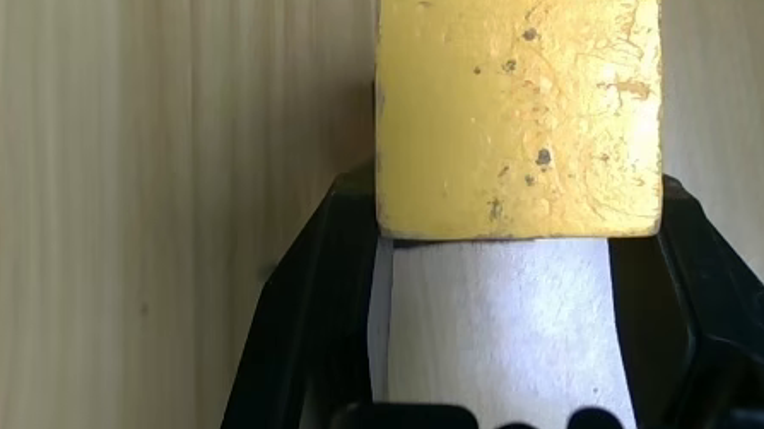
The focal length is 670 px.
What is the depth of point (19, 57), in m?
0.21
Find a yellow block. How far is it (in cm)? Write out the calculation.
Pixel: (518, 50)
Edge pixels: (376, 89), (660, 89)
Span in the image = 660 - 376 = 284 px
True span ≈ 3.7 cm
Depth = focal length · true span / span in the image = 670 · 3.7 / 284 = 8.7 cm
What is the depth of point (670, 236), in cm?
9.3
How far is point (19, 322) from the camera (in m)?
0.20
